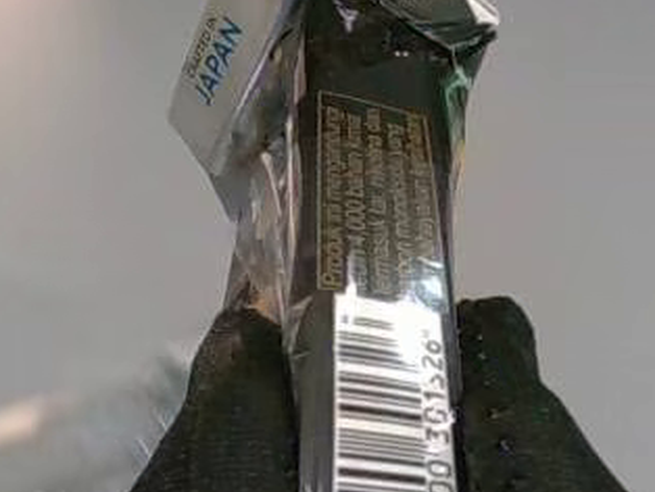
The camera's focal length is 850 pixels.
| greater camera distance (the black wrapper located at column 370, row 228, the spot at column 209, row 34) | the spot at column 209, row 34 |
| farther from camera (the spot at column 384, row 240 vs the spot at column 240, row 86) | the spot at column 240, row 86 |
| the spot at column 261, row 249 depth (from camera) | 4 inches |
